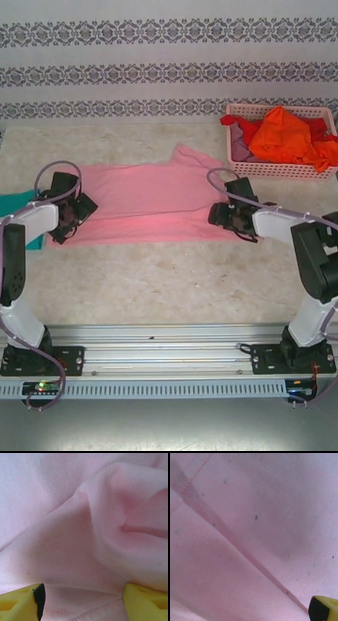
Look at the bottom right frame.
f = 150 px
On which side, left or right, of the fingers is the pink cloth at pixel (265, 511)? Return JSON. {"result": "right"}
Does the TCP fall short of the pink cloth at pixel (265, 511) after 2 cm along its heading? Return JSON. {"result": true}
